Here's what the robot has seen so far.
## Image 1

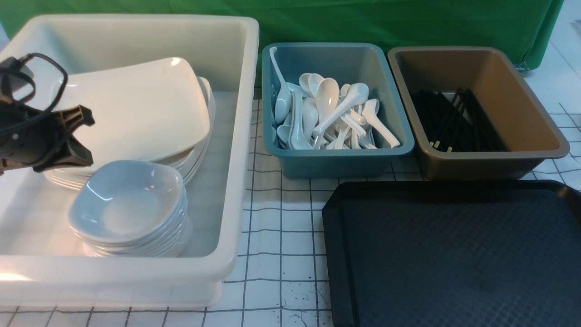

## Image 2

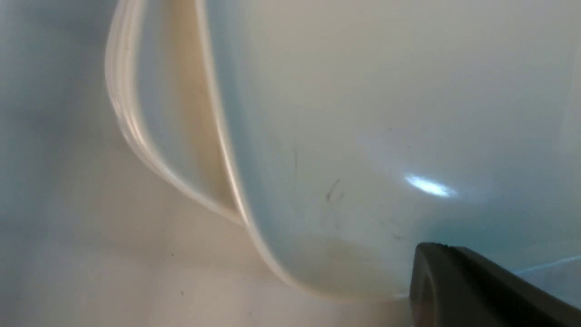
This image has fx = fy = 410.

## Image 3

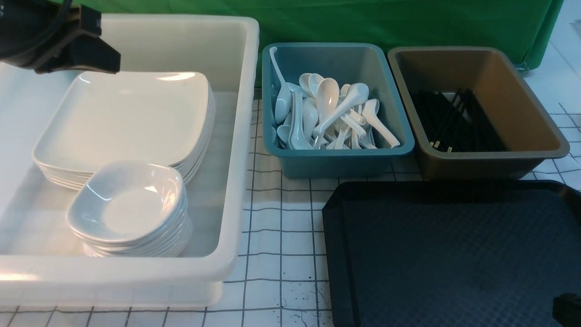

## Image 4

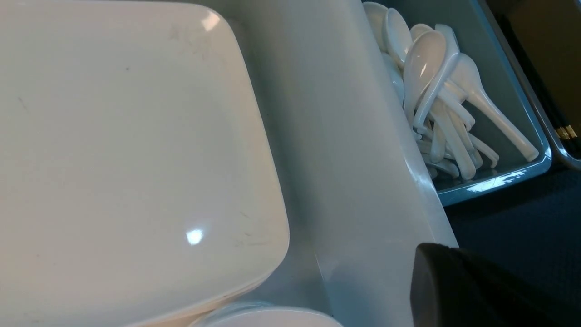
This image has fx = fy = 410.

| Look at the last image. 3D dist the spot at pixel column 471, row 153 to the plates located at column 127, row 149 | 14.1 inches |
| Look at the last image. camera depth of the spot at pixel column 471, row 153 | 18.1 inches |
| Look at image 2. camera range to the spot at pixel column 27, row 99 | 6.0 inches |
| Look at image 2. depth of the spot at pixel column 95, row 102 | 6.3 inches |
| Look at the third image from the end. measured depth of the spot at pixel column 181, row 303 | 6.6 inches |
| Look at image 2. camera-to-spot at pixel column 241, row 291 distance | 7.0 inches |
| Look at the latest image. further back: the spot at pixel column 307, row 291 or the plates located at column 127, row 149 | The spot at pixel column 307, row 291 |
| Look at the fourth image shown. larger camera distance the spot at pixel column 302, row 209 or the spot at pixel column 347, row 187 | The spot at pixel column 302, row 209 |
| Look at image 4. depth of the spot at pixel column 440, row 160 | 17.1 inches |
